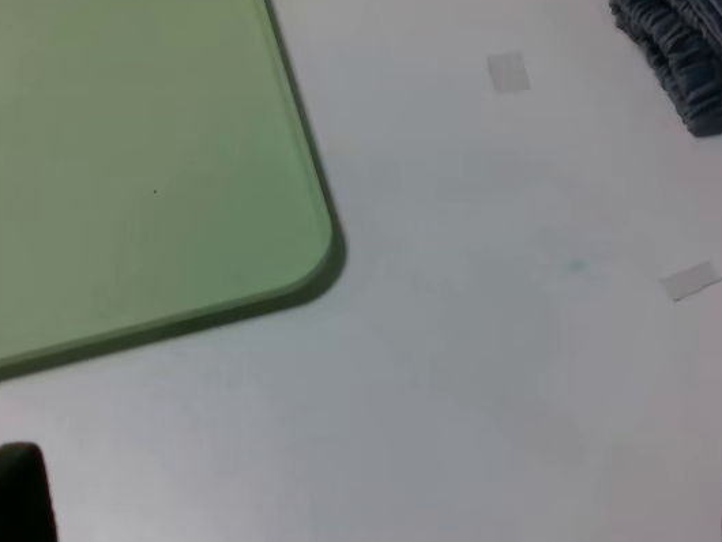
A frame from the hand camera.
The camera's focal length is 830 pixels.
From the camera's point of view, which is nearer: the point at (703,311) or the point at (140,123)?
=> the point at (703,311)
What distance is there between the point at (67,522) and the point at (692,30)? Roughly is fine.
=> 384mm
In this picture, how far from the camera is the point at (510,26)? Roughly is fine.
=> 487mm
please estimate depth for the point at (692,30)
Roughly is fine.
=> 438mm
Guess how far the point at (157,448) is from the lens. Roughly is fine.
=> 361mm
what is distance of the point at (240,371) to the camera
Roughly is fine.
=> 379mm
